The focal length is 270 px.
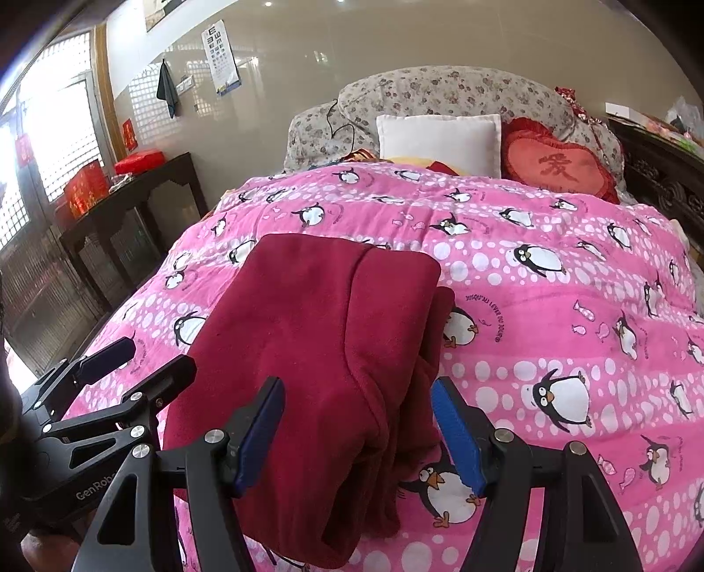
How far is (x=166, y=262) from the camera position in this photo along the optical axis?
0.48 meters

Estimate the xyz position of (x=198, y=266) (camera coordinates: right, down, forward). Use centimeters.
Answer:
(-23.7, -6.9, 36.3)

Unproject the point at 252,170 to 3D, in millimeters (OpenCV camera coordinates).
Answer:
(-598, -827, 1363)

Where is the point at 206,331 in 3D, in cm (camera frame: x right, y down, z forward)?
(-11.9, 1.6, 19.5)

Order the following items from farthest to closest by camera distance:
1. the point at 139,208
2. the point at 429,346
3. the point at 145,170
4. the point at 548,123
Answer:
the point at 139,208, the point at 145,170, the point at 548,123, the point at 429,346

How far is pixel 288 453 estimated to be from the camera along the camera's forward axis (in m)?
0.12

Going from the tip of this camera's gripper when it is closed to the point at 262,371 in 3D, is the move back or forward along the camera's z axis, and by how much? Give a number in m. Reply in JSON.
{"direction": "forward", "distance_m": 0.038}

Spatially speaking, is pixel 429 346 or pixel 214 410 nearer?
pixel 214 410

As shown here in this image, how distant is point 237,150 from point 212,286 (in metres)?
1.42

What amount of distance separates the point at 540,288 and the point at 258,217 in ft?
1.24

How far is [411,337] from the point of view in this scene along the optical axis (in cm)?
15.7

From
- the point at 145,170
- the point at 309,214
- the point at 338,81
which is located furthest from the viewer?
the point at 145,170

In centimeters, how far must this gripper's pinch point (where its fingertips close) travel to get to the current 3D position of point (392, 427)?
3.2

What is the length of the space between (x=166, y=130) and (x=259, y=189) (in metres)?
1.62

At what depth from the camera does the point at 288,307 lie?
201 millimetres

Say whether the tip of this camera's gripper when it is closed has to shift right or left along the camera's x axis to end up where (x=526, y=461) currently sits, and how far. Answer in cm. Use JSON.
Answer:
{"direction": "right", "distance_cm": 4.8}

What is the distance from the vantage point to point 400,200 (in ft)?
1.18

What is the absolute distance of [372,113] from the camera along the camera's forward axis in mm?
768

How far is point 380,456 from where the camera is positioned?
0.406ft

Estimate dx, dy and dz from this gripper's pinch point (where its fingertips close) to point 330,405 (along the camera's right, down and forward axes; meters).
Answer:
(-0.013, 0.011, 0.001)

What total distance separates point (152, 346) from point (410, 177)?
49.1 cm

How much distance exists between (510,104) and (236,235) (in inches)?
36.61

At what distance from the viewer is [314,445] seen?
0.12m

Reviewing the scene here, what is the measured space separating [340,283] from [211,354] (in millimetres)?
111

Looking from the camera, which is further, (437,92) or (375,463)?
(437,92)

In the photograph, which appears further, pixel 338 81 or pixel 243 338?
pixel 338 81

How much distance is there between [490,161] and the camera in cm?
63.8
